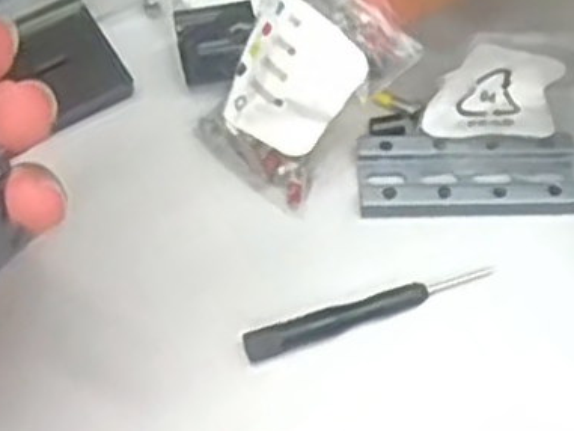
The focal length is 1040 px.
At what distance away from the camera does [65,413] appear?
0.891 feet

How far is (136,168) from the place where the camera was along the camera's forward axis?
306 mm

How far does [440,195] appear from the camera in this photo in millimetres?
297

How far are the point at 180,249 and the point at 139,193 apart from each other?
0.021 meters

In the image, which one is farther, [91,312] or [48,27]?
[48,27]

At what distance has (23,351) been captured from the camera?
0.277 metres

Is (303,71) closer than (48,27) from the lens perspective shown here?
Yes

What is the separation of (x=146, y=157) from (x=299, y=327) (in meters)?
0.071

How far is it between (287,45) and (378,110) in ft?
0.141

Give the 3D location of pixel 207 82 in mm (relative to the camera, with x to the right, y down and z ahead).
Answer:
(-25, -41, 321)

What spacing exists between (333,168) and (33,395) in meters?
0.106

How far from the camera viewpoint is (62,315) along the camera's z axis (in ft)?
0.930

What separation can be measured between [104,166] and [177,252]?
0.114 feet

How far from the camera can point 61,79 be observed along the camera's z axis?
31.8 centimetres

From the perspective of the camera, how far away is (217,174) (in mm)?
307

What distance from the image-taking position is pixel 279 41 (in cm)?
28.8

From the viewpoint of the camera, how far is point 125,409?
27.3cm

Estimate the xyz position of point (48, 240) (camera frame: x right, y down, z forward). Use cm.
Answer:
(-6.7, 0.7, 29.3)

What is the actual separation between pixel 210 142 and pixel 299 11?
0.162ft

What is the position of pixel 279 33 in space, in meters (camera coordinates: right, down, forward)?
(-0.002, -0.050, 0.288)
